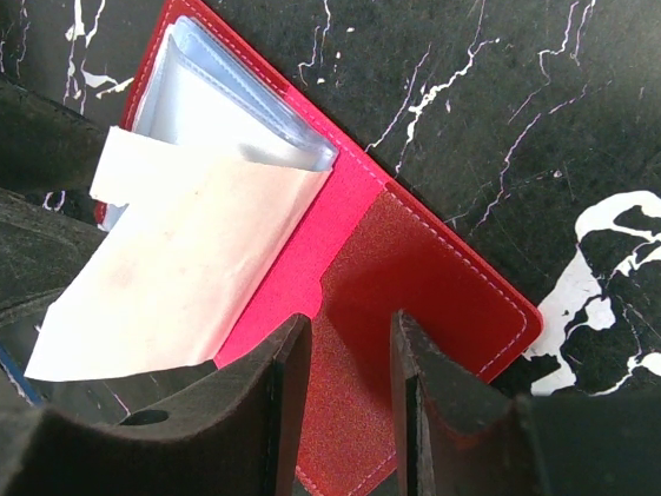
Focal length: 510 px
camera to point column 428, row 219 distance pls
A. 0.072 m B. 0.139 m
B.
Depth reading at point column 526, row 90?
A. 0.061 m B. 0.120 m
B.
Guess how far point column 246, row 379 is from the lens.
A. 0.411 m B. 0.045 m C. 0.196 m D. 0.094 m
D.
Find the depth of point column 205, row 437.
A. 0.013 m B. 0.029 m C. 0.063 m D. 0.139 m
C.
